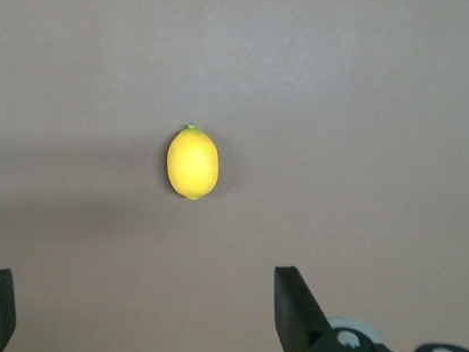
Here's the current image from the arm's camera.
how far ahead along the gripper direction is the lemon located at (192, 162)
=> Around 368 mm to go.
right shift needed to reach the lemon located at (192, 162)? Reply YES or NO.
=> YES
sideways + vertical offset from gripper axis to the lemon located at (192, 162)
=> It's 36 mm right and 44 mm down in the gripper's frame.
